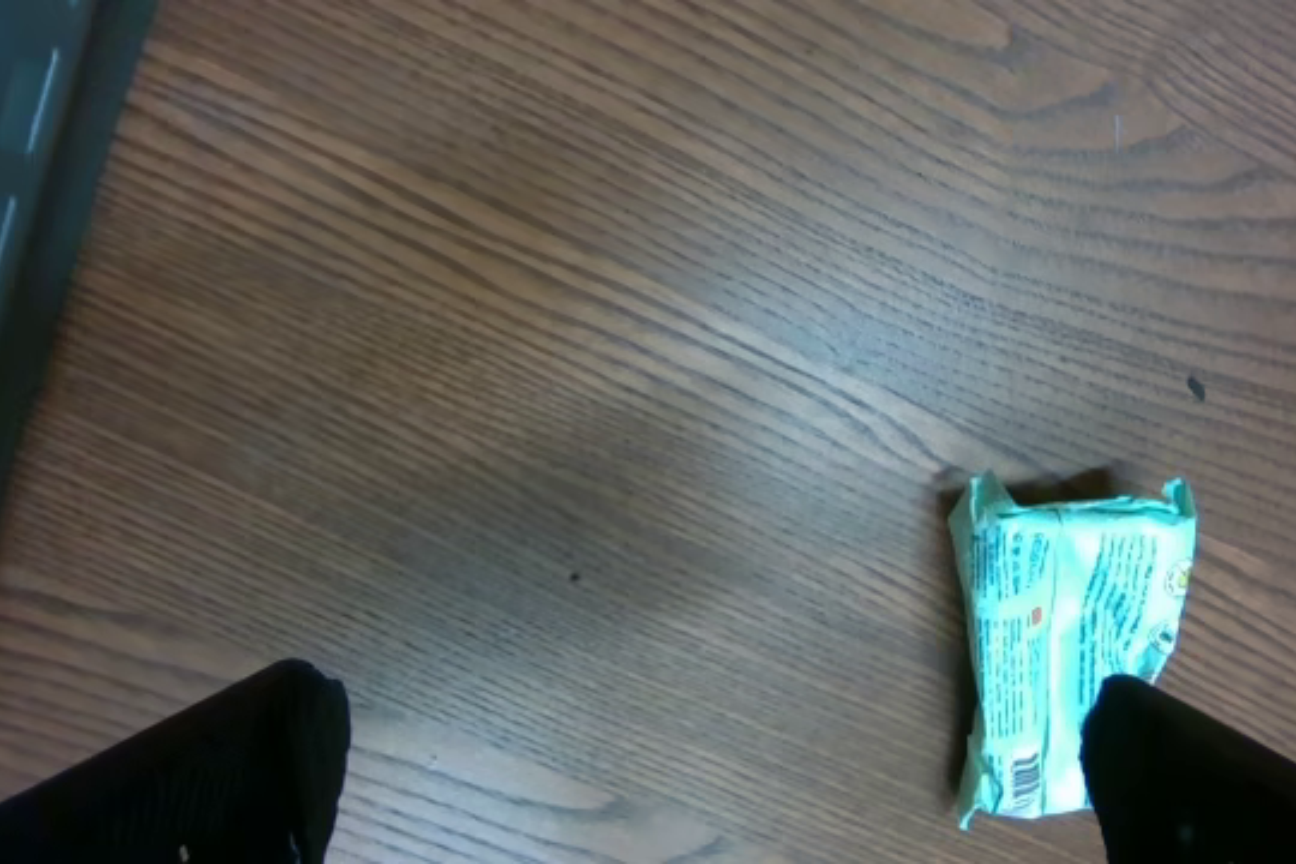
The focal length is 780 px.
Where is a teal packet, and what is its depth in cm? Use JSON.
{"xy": [1076, 567], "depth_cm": 23.8}
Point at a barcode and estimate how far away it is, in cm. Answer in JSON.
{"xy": [1028, 766], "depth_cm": 25.1}
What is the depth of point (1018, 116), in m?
0.250
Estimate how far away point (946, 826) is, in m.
0.278
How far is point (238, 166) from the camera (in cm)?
23.1
